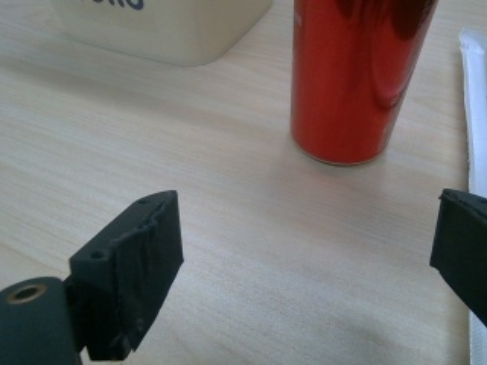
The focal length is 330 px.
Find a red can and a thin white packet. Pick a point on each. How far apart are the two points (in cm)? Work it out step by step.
Red can: pixel (358, 38), depth ≈ 12.9 cm
Thin white packet: pixel (475, 49), depth ≈ 23.9 cm
Difference across the image ≈ 12.0 cm
Depth difference = 23.9 - 12.9 = 11.0 cm
Distance = √(difference across the image² + depth difference²) = √(12.0² + 11.0²) = 16.3 cm
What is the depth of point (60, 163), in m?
0.18
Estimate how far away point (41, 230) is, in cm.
15.5
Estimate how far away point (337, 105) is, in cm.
15.2
